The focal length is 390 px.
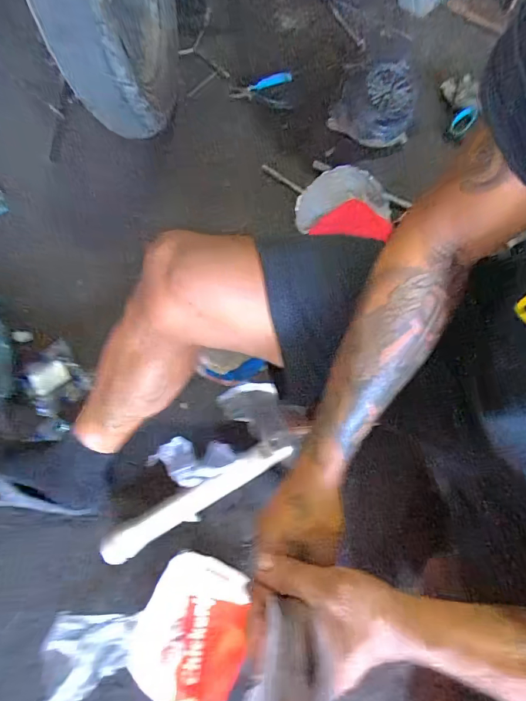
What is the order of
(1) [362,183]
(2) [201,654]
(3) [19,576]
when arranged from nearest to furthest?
(2) [201,654], (3) [19,576], (1) [362,183]

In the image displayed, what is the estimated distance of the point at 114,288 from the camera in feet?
2.608

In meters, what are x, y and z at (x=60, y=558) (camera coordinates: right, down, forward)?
(-0.329, 0.339, 0.642)

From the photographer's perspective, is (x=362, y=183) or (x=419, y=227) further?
(x=362, y=183)

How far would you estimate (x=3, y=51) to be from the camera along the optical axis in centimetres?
88.6

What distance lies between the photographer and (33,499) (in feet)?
1.908

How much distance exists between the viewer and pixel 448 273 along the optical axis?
304mm

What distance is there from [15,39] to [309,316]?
98.5cm

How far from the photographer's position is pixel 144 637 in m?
0.572

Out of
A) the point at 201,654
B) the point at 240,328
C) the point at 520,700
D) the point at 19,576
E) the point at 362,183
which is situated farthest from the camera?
the point at 362,183

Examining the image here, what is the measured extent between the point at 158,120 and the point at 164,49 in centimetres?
22.9

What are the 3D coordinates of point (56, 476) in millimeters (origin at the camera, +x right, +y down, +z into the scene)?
(-312, 190, 596)

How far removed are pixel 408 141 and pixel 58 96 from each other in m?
0.717

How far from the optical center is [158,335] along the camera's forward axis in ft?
1.368

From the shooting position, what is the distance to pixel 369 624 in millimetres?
265

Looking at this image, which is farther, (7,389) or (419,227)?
(7,389)

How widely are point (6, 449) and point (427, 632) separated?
0.569 m

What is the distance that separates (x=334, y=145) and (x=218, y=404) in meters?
0.560

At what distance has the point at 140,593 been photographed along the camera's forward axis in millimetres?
601

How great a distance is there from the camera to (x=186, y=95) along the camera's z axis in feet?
2.761

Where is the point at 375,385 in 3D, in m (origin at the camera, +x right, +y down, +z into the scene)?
(0.094, 0.029, 0.329)

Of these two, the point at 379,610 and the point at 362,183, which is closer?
the point at 379,610

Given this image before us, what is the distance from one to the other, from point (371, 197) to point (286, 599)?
720 mm
